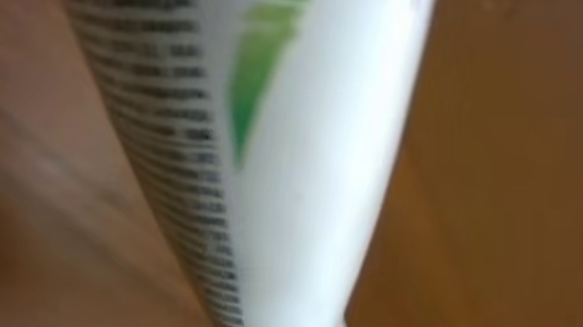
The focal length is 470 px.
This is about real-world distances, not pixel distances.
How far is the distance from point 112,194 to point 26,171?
0.048 metres

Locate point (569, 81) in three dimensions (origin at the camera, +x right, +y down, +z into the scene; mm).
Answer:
(208, -62, 353)

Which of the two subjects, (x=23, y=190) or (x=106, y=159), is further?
(x=106, y=159)

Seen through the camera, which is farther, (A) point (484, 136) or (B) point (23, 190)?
(A) point (484, 136)

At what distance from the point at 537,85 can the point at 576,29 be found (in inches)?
2.09

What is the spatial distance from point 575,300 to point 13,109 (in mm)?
559

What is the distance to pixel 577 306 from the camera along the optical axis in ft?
1.675

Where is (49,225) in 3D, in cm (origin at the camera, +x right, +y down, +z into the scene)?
(-13.1, 3.4, 24.9)

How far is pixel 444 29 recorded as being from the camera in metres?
0.386

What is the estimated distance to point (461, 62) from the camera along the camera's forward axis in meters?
0.397

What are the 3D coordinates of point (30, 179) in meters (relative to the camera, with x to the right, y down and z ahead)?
(-0.138, 0.009, 0.243)

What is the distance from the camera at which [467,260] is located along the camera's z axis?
559 millimetres

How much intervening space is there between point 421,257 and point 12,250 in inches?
15.21

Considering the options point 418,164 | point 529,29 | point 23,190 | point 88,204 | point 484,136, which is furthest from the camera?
point 418,164

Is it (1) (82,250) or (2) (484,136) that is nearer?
(1) (82,250)

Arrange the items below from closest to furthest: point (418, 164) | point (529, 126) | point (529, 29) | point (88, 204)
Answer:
point (88, 204) → point (529, 29) → point (529, 126) → point (418, 164)

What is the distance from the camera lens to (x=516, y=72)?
1.226 feet

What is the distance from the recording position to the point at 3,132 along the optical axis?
0.235 m

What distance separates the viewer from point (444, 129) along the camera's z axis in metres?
0.455

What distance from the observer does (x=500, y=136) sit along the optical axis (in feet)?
1.387

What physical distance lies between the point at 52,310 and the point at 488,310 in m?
0.539

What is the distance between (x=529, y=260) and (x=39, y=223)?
1.579 feet

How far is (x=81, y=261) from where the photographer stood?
26.0 centimetres
